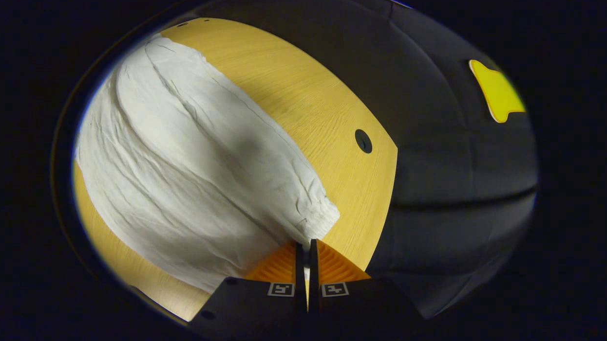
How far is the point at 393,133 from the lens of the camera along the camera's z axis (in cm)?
39.5

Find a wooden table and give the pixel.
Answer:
(325, 101)

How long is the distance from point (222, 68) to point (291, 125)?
0.13 m

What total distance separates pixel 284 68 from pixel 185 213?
0.26 metres

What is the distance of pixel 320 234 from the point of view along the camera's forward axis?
151 millimetres

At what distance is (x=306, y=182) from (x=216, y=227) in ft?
0.32

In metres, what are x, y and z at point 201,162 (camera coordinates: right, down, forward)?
(-0.081, -0.008, 0.105)

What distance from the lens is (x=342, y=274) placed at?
74 millimetres

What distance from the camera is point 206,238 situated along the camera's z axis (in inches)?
3.69

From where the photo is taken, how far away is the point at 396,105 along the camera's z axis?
1.059 ft

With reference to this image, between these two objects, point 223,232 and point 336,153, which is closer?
point 223,232

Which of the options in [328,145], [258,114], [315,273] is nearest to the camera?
[315,273]

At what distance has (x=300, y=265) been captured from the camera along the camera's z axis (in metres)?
0.09

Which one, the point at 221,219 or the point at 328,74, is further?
the point at 328,74

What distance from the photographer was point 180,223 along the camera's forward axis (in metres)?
0.09

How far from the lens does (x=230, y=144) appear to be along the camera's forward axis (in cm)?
12.2

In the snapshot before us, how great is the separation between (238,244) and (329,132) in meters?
0.20

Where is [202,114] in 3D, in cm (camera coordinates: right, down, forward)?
(-8.9, -5.7, 11.0)
